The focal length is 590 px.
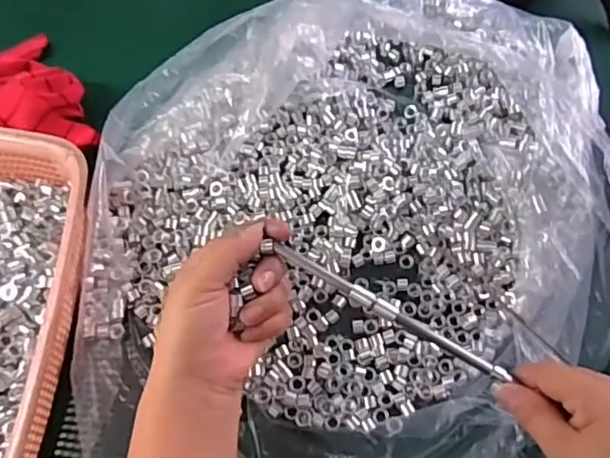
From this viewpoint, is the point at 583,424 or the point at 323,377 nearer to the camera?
the point at 583,424

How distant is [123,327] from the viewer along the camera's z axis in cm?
49.5

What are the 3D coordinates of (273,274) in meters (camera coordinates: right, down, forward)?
(-0.021, 0.031, 0.406)

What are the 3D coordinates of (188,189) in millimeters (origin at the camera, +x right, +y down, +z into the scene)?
(-101, -35, 522)

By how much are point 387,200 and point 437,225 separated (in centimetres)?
4.8

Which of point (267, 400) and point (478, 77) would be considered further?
point (478, 77)

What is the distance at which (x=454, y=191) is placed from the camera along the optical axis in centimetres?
49.4

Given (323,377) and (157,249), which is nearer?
(323,377)

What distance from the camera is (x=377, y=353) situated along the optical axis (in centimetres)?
46.2

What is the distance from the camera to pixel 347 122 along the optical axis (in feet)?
1.77

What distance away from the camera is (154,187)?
52.5 centimetres

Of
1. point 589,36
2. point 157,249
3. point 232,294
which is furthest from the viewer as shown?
point 589,36

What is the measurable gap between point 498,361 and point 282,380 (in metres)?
0.17

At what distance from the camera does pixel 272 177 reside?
1.758ft

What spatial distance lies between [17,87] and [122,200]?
0.477 ft

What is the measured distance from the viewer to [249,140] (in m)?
0.55

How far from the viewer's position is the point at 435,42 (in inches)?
22.59

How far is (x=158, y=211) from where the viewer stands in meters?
0.51

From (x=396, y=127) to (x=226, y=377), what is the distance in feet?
0.92

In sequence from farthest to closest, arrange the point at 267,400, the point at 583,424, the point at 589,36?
1. the point at 589,36
2. the point at 267,400
3. the point at 583,424

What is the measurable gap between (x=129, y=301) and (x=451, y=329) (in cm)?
26.5

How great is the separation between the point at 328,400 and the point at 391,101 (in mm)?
285

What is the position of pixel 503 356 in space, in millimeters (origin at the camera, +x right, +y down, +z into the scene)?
(155, 99, 446)
